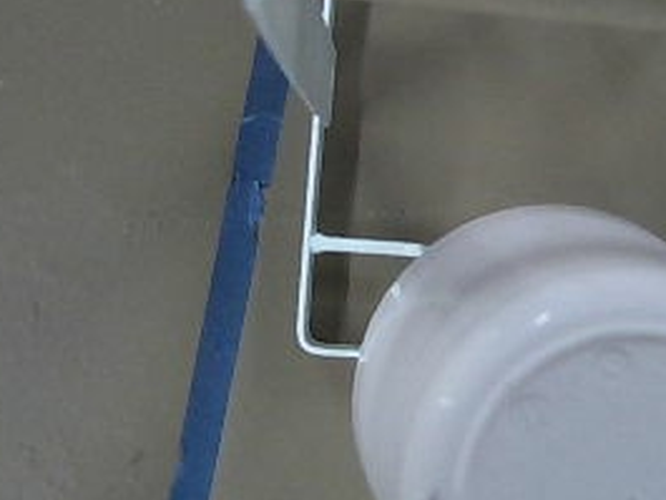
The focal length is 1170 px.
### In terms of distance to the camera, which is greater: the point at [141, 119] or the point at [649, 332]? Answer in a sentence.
Of the point at [141, 119] and the point at [649, 332], the one farther from the camera is the point at [141, 119].

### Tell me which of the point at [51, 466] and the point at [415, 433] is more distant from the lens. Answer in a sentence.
Of the point at [51, 466] and the point at [415, 433], the more distant from the viewpoint is the point at [51, 466].

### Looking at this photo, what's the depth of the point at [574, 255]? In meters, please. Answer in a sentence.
The distance between the lens and the point at [574, 255] is 0.155 m.

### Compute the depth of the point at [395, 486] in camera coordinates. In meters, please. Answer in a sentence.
The depth of the point at [395, 486] is 0.154 m.

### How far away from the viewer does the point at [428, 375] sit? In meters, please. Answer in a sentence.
The camera's distance to the point at [428, 375] comes out to 0.150 m.

